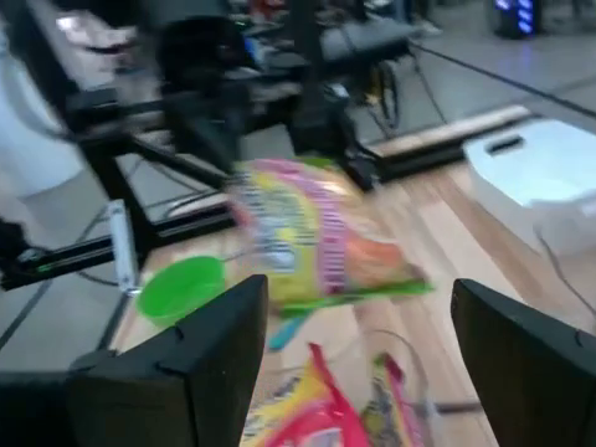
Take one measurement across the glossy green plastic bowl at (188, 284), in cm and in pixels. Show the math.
Physical span ≈ 11.5 cm
Opposite edges: (141, 312), (222, 263)
Span in the image = √((222 − 141)² + (312 − 263)²) = 95 px
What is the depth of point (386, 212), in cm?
63.2
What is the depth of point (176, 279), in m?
0.558
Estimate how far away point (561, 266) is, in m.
0.447
